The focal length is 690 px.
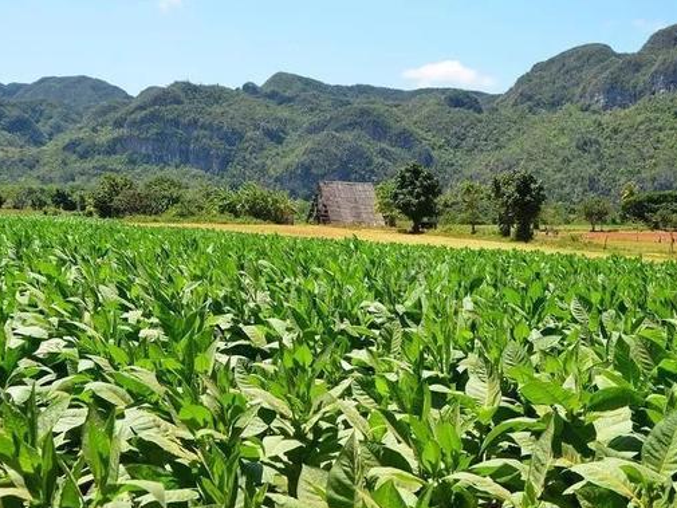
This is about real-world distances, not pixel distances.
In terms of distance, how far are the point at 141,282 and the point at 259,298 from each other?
128cm

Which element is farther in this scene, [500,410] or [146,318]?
[146,318]

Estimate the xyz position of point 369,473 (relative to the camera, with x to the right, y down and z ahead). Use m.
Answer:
(0.09, 0.66, 2.05)

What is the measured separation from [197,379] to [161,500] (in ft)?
3.87

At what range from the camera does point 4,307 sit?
492 cm

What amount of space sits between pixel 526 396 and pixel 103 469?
4.91 ft

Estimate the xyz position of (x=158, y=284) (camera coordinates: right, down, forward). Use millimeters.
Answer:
(-1678, 289, 6454)

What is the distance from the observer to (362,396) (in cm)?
298

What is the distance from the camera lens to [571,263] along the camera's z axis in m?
12.5

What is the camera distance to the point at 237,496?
1.93 m

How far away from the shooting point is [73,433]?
2.94 metres

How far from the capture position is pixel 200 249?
12.2m

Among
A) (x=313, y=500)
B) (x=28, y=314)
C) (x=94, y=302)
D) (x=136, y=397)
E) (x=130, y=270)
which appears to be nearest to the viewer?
(x=313, y=500)

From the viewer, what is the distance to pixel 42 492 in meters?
2.04

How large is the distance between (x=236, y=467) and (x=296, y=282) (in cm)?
505

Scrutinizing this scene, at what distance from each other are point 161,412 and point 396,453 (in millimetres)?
1130

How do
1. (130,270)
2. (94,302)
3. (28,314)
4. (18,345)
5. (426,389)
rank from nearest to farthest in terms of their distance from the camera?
(426,389) < (18,345) < (28,314) < (94,302) < (130,270)

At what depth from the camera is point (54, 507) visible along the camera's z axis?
6.74 ft

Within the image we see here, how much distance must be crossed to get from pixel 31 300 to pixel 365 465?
176 inches

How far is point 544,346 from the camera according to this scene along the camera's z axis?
382 cm

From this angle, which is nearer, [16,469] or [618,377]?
[16,469]

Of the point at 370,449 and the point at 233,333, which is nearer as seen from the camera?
the point at 370,449

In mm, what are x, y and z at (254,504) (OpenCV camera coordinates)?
(-221, 657, 1804)
